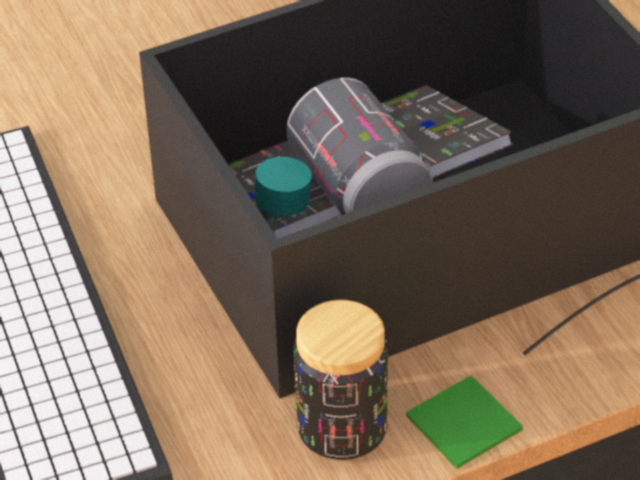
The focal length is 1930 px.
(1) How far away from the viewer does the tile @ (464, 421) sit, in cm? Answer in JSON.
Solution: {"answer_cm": 152}
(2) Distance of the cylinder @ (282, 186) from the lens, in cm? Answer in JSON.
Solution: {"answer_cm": 152}
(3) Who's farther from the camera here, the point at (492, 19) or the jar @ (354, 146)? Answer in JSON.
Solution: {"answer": "point at (492, 19)"}
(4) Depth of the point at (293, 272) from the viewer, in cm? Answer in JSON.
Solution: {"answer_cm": 146}
